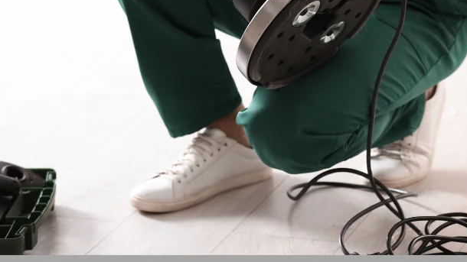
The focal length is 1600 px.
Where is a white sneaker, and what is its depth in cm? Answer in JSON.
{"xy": [200, 174], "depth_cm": 333.5}
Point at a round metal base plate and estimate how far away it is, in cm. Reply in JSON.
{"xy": [311, 16], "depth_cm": 287.3}
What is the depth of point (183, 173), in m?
3.317
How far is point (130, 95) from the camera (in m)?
3.900
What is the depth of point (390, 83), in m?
3.182
